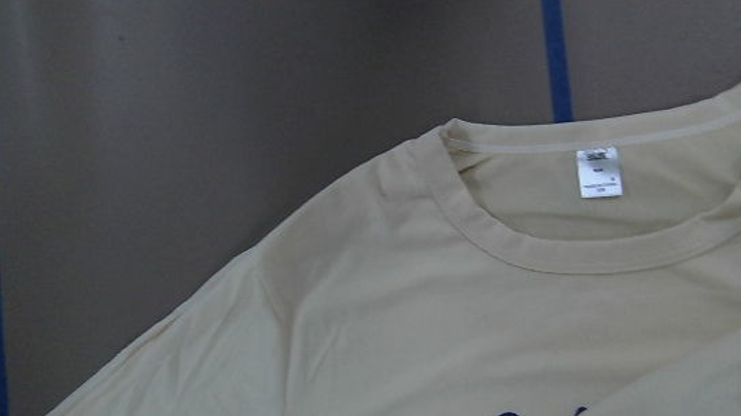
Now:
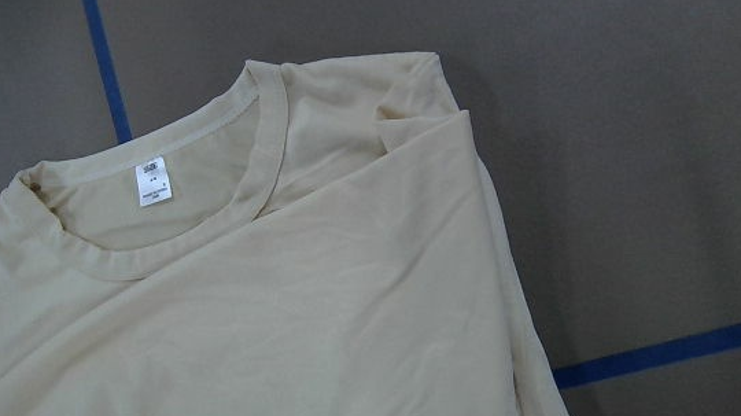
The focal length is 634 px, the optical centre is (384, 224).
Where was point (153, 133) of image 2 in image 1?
[607, 120]
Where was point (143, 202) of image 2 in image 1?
[584, 193]
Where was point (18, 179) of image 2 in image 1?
[436, 135]
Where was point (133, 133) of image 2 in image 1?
[576, 112]
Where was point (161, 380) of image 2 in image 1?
[566, 386]
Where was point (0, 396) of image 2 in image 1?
[350, 356]
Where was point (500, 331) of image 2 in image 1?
out of view
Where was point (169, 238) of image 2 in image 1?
[605, 237]
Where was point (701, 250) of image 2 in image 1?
out of view
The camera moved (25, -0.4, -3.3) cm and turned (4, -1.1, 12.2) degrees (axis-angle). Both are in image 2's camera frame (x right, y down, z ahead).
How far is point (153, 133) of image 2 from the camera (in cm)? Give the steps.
Same point in image 1: (607, 120)
Lens distortion: small
With the camera's turn undone = (607, 120) rotated by (-4, 1.1, -12.2) degrees = (596, 118)
Shift in x = 596 - 153 = 443 px
Pixels from centre = 596 - 384 = 212 px
Depth = (focal length × move right - pixels from centre × move ahead) / shift = (634 × 25 - 212 × (-3.3)) / 443 = (15850 - (-699.6)) / 443 = 16549.6 / 443 = 37.4 cm
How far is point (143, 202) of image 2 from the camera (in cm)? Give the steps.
Same point in image 1: (584, 193)
Lens distortion: small
With the camera's turn undone = (584, 193) rotated by (-4, 1.1, -12.2) degrees = (590, 194)
Shift in x = 590 - 143 = 447 px
Pixels from centre = 590 - 384 = 206 px
Depth = (focal length × move right - pixels from centre × move ahead) / shift = (634 × 25 - 206 × (-3.3)) / 447 = (15850 - (-679.8)) / 447 = 16529.8 / 447 = 37.0 cm
